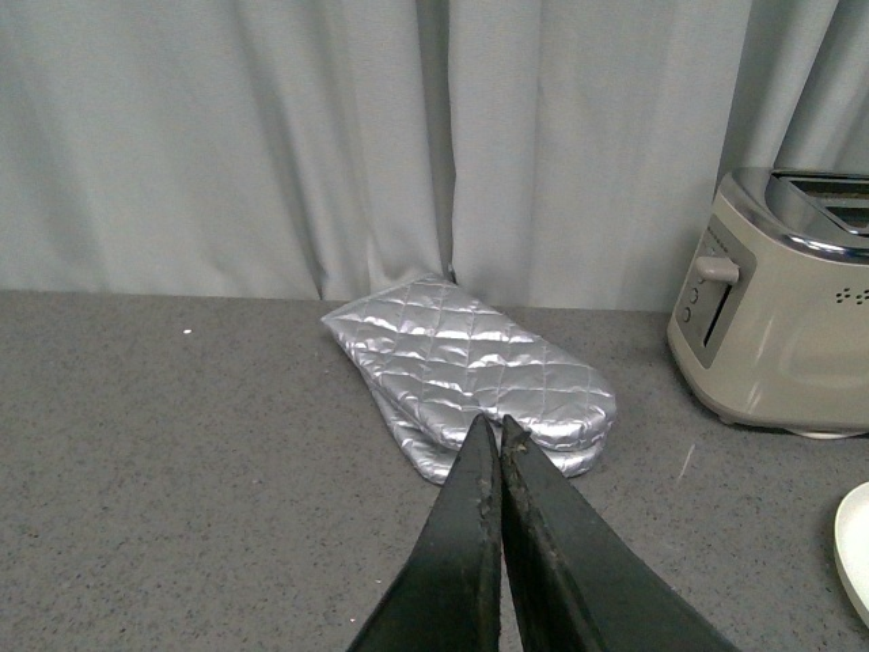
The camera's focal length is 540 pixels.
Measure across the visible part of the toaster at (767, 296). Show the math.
Actual size ≈ 22.2 cm
Edges: (767, 169), (767, 427)
Apparent size = 427 − 169 = 258 px
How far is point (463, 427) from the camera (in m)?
0.399
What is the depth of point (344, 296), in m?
0.635
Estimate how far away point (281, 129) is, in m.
0.526
